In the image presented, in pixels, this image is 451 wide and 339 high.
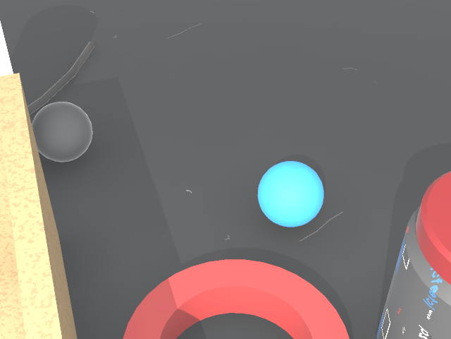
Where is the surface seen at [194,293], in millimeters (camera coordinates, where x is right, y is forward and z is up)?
(-16, 353, -64)

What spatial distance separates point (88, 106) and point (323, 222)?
19.8 centimetres

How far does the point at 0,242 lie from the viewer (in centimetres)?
38.5

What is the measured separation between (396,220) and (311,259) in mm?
64

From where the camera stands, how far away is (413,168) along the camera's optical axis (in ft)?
1.505

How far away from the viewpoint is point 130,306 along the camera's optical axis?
376 millimetres

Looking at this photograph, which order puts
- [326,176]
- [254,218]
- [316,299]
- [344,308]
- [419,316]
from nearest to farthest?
1. [419,316]
2. [316,299]
3. [344,308]
4. [254,218]
5. [326,176]

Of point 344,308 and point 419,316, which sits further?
point 344,308

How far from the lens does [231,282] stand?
0.359 m

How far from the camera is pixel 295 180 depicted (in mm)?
394

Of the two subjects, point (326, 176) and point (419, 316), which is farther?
point (326, 176)

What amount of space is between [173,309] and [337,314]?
0.083m

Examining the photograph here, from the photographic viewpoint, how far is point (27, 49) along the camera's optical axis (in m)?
0.560

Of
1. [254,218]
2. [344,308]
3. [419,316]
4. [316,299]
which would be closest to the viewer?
[419,316]

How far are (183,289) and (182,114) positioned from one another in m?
0.177

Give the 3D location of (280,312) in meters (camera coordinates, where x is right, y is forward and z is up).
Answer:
(0.029, 0.359, -0.075)

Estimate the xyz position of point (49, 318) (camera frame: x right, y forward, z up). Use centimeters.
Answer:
(-5.9, 22.8, -5.0)

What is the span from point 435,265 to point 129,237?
0.198m

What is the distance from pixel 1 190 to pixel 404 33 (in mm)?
372

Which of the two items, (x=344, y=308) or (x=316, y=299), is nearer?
(x=316, y=299)

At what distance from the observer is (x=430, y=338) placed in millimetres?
294

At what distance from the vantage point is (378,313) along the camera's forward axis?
0.374 m

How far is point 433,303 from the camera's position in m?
0.281
